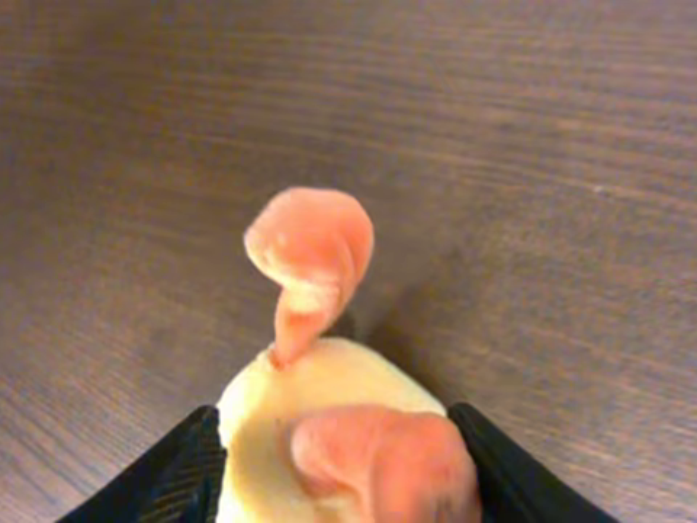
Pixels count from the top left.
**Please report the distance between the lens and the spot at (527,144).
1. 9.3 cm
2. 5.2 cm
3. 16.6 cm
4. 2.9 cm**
3

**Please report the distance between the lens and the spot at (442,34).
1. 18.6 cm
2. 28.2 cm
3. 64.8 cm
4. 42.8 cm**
1

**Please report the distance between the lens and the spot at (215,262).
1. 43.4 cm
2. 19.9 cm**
2

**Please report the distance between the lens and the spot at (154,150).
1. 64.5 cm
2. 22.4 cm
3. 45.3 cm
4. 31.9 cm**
2

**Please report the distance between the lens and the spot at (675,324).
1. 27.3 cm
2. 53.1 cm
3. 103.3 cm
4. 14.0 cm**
4

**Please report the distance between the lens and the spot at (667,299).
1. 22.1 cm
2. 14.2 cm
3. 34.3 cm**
2

